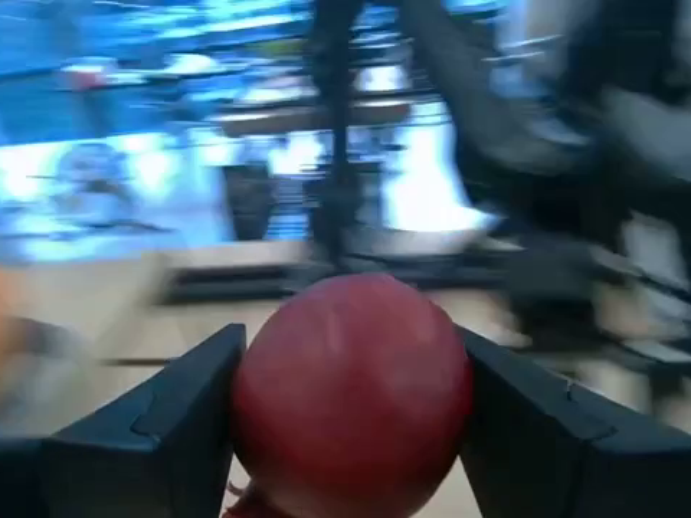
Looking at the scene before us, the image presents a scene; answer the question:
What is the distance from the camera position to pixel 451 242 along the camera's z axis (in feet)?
2.17

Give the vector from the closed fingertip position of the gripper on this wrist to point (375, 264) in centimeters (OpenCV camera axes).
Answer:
(3.8, -1.3, 54.0)

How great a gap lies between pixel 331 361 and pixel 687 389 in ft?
0.92

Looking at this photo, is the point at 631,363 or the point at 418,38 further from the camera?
the point at 418,38

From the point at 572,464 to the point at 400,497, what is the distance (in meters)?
0.03

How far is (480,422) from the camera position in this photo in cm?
8.6

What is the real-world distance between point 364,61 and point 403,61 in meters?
0.10

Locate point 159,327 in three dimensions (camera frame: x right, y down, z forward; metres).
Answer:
(-0.258, 0.095, 0.624)

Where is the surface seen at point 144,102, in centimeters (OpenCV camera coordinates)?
(-133.0, -103.4, 298.3)

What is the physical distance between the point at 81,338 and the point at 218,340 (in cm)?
33.7

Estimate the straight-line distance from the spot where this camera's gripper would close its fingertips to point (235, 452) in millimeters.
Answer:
37

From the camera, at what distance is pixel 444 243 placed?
702mm

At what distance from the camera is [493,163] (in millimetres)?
344

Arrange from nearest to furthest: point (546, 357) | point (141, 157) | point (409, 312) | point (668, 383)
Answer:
point (409, 312)
point (668, 383)
point (546, 357)
point (141, 157)

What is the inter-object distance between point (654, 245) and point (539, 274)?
0.08 metres

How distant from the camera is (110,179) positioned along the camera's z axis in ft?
9.67

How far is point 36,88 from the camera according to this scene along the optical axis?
2994 mm

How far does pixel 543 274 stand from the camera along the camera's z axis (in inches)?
10.74

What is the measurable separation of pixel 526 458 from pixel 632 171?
0.870 feet

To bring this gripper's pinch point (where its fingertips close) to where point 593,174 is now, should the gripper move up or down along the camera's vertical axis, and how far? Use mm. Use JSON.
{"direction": "up", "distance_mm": 73}

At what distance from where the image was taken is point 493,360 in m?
0.09

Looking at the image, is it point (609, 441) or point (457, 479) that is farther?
point (457, 479)

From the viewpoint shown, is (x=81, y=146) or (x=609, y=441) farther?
(x=81, y=146)

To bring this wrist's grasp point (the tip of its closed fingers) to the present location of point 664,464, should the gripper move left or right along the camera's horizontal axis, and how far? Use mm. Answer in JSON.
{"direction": "right", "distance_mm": 32}

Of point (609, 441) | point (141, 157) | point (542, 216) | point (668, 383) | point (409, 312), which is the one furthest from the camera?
point (141, 157)

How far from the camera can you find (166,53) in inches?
115.53

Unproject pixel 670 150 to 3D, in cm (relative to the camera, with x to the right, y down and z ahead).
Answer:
(18.6, -6.3, 28.5)
